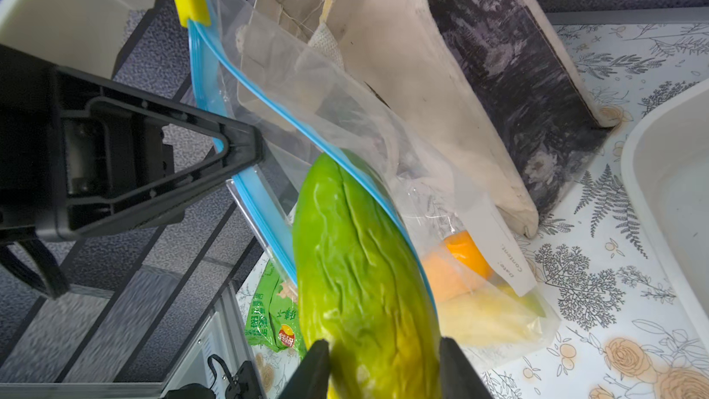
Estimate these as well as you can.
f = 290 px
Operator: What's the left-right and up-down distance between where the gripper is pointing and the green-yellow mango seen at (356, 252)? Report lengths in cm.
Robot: left by 0.9 cm; up by 2.5 cm
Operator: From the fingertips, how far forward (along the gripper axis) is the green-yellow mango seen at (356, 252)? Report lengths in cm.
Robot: 1.9 cm
